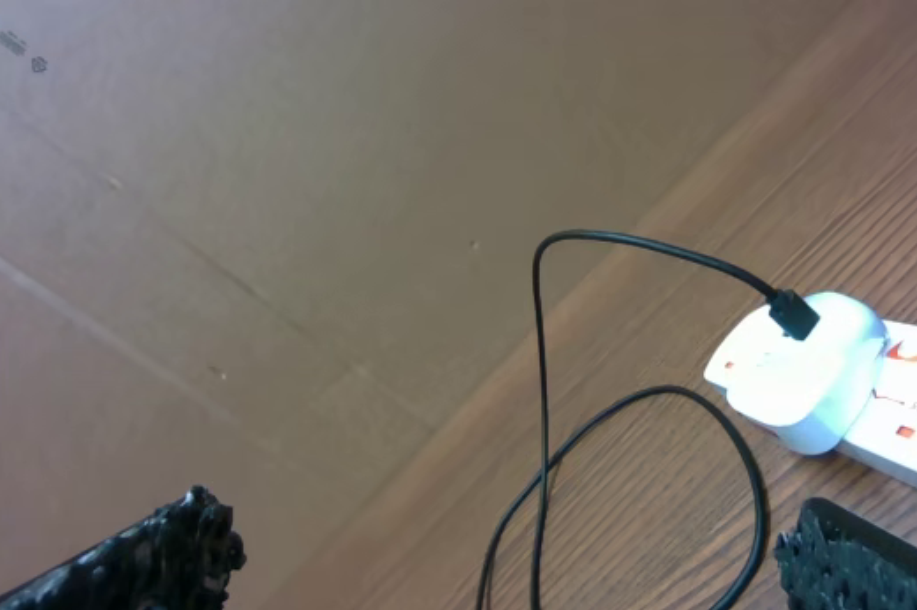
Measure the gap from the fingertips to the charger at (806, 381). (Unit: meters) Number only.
0.193
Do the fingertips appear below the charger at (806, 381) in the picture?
yes
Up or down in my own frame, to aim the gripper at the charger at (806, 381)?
down
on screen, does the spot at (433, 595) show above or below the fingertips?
below
